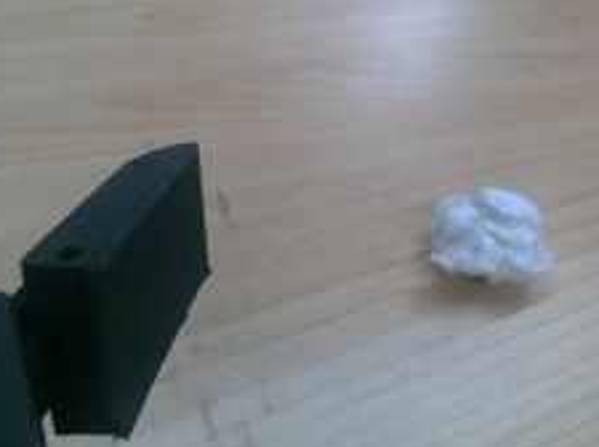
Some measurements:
**Question:** If every pixel's y were replaced by height minus y, which side would the paper wad land on, left or right?
**Answer:** Right.

**Question:** If the two vertical halves of the frame changed places, would the paper wad be found to the right of the centre line?
**Answer:** No.

